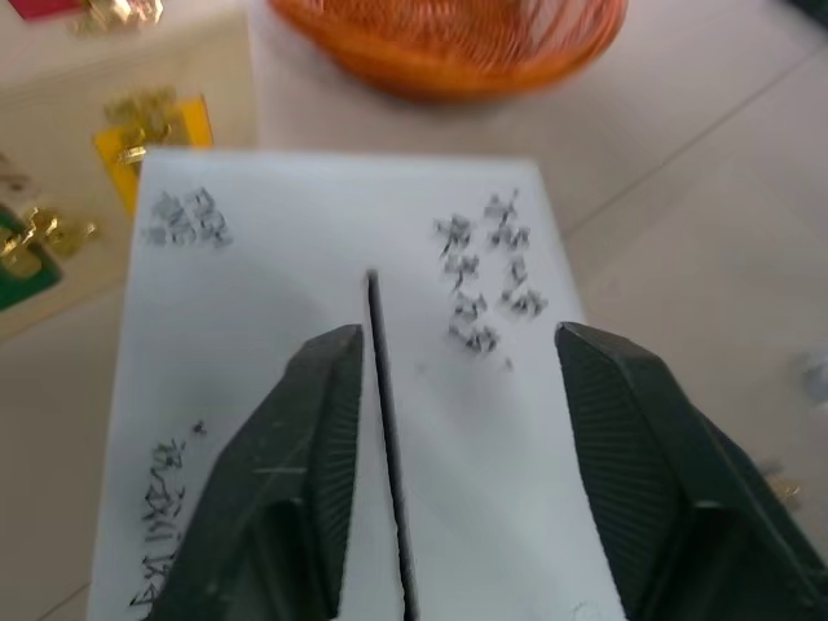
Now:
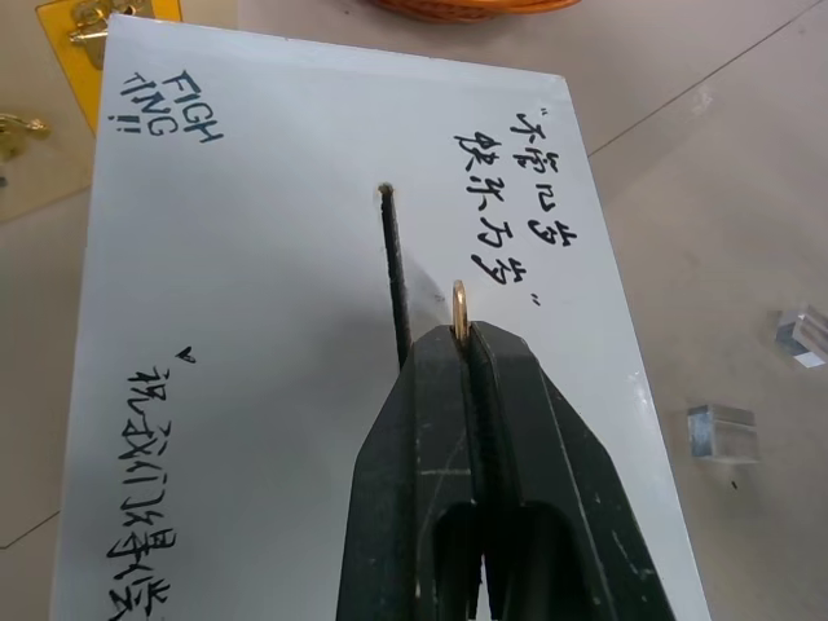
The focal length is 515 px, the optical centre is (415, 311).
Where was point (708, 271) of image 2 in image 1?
[715, 321]
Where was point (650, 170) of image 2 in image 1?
[650, 227]
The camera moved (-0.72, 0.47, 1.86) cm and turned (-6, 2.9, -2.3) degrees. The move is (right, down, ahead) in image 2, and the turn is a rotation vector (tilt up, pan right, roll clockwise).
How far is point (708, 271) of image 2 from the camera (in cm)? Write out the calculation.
Same point in image 1: (715, 321)
Lens distortion: small
Without the rotation = (715, 321) rotated by (6, -2.9, 2.3) degrees = (682, 279)
Shift in x = 682 - 708 = -26 px
Pixels from centre = 682 - 415 = 267 px
Depth = (focal length × move right - pixels from centre × move ahead) / shift = (515 × (-0.72) - 267 × 1.86) / (-26) = (-370.8 - 496.62) / (-26) = -867.42 / (-26) = 33.4 cm
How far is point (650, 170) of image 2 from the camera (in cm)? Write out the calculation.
Same point in image 1: (650, 227)
Lens distortion: small
Without the rotation = (650, 227) rotated by (6, -2.9, 2.3) degrees = (628, 182)
Shift in x = 628 - 650 = -22 px
Pixels from centre = 628 - 415 = 213 px
Depth = (focal length × move right - pixels from centre × move ahead) / shift = (515 × (-0.72) - 213 × 1.86) / (-22) = (-370.8 - 396.18) / (-22) = -766.98 / (-22) = 34.9 cm
